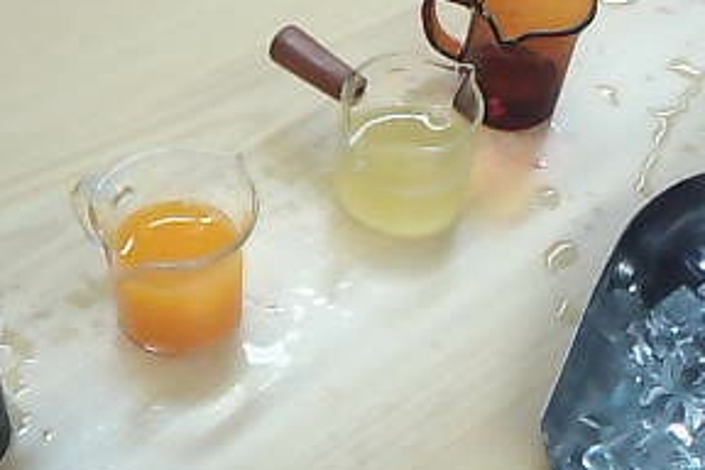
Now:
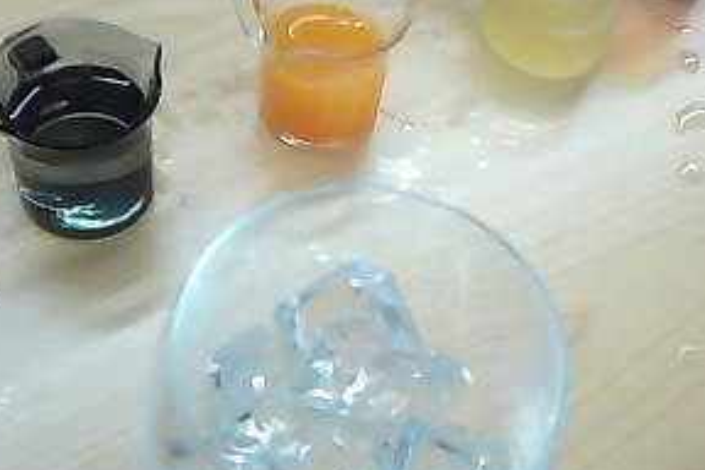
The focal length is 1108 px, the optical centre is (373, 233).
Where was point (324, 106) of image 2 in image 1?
[183, 311]
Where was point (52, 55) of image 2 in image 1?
out of view
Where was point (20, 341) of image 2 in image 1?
out of view
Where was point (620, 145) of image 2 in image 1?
[493, 296]
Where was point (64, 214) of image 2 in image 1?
out of view
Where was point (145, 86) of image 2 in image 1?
out of view
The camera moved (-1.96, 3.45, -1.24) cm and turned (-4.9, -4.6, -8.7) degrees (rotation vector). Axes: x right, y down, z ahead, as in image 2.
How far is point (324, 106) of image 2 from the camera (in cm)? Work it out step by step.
In image 1: (183, 311)
Lens distortion: small
Without the rotation = (183, 311) rotated by (4.9, 4.6, 8.7) degrees = (271, 194)
Disparity in y = 194 - 106 = 88 px
Pixels from centre = 194 - 233 = -39 px
Depth = (focal length * move down - pixels from centre * move ahead) / disparity = (1108 * 3.45 - (-39) * (-1.24)) / 88 = (3822.6 - 48.36) / 88 = 3774.24 / 88 = 42.9 cm
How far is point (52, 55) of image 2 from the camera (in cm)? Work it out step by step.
In image 1: out of view, so can't triangulate
Depth: about 40.2 cm
